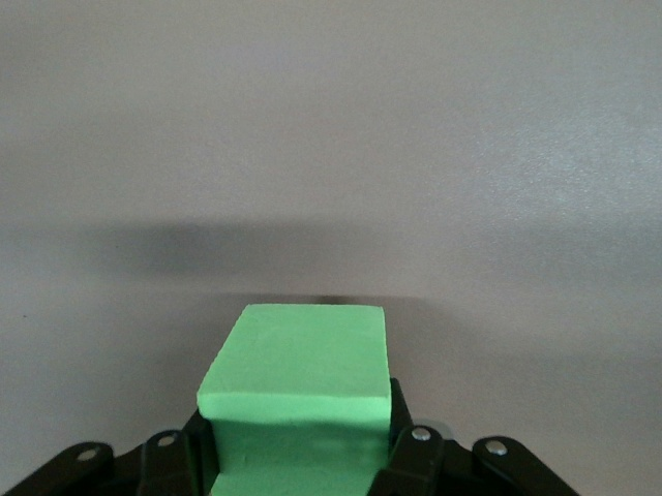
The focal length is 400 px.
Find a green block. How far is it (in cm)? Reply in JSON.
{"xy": [295, 392], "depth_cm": 11.8}
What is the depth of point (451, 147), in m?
0.20
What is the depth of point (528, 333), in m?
0.20
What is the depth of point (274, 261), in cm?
21.8
